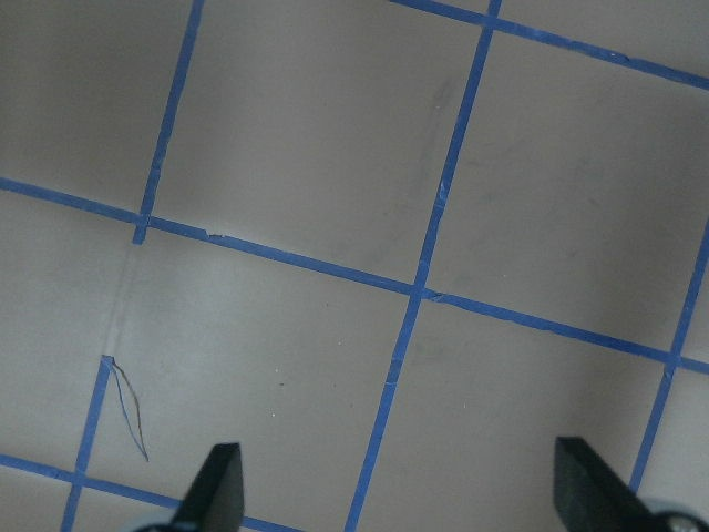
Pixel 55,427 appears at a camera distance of 45.6 cm.
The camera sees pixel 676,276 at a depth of 45.5 cm.
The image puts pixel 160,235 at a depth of 44.6 cm.
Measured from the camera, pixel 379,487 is 46.4 cm away.
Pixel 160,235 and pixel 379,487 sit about 29.6 cm from each other.
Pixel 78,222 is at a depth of 44.4 cm.
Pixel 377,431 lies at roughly 46.0 cm from the camera.
